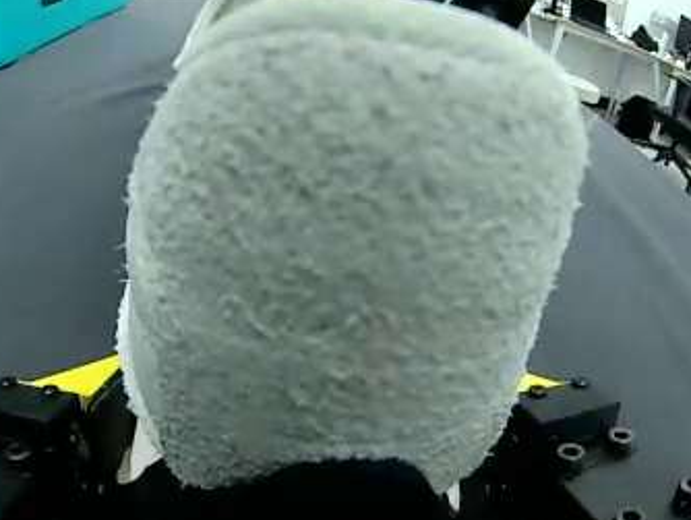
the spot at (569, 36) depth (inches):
111
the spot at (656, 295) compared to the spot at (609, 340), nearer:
spot at (609, 340)
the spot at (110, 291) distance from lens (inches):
6
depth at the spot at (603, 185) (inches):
11
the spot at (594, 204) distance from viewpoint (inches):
10
